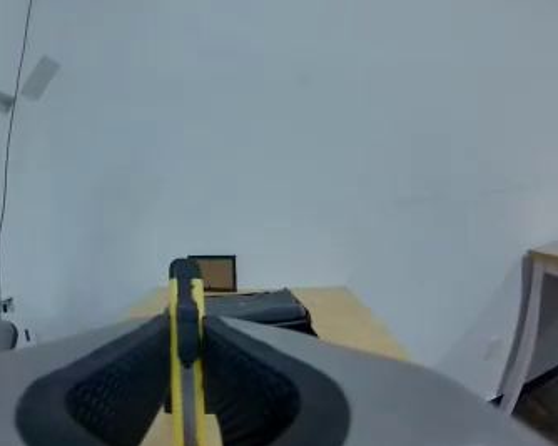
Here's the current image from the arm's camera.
Give me the depth of pixel (306, 256). Spell it out. Seventy-eight centimetres
Pixel (218, 67) is how far from the camera? Spell it out. Seventy centimetres
What distance separates pixel (122, 186) from the camera? Spell it out. Seventy-one centimetres
